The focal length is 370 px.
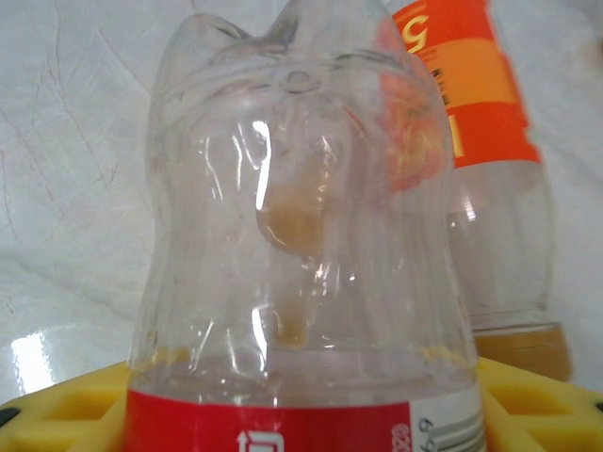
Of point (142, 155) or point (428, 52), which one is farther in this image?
point (142, 155)

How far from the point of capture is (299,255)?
0.074 metres

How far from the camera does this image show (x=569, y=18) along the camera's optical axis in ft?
0.819

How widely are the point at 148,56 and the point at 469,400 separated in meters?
0.207

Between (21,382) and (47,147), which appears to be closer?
(21,382)

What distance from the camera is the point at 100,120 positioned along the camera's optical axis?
0.575 feet

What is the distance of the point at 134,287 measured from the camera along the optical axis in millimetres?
149

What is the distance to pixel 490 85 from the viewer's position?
133 millimetres

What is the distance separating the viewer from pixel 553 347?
0.389ft

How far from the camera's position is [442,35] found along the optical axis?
141 millimetres

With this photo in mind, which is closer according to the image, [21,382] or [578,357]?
[21,382]

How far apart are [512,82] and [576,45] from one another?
0.159 meters

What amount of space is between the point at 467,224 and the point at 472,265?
1.5 cm

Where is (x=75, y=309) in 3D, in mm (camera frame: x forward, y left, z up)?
(143, 86, -32)

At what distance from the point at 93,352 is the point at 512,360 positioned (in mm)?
148

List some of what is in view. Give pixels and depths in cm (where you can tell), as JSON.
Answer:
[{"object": "clear red-labelled bottle", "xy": [301, 282]}, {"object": "orange-labelled bottle", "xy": [471, 141], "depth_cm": 12.7}]

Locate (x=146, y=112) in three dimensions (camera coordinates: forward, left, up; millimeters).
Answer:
(180, 74, 56)

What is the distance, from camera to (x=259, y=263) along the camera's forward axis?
0.072m
